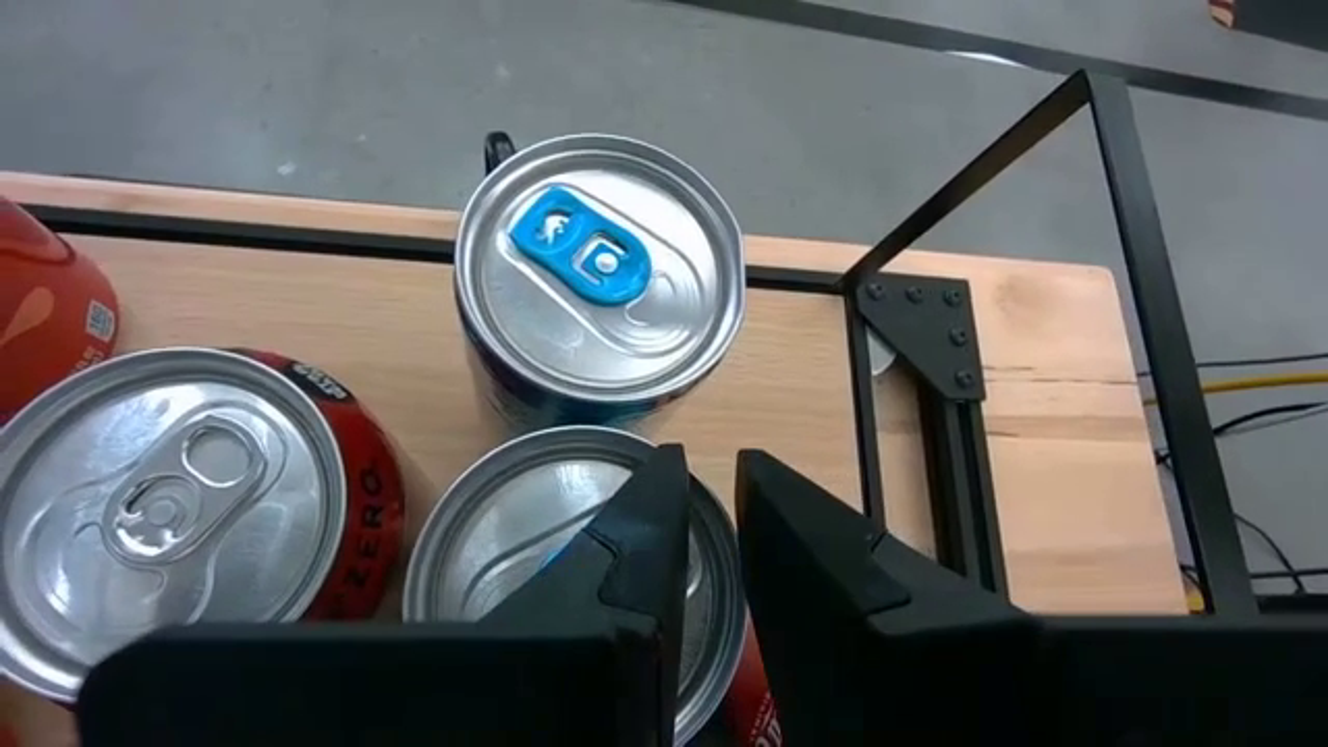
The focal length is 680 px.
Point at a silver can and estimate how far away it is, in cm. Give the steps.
Pixel: (602, 283)
Edges: (593, 134), (606, 425)
Apparent span = sqrt((606 - 593)^2 + (425 - 134)^2) = 291 px
Real span: about 5.3 cm
Distance = focal length * real span / apparent span = 680 * 5.3 / 291 = 12.4 cm
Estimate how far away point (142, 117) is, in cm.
108.1
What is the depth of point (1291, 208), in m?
1.641
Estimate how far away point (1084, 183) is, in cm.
148.4
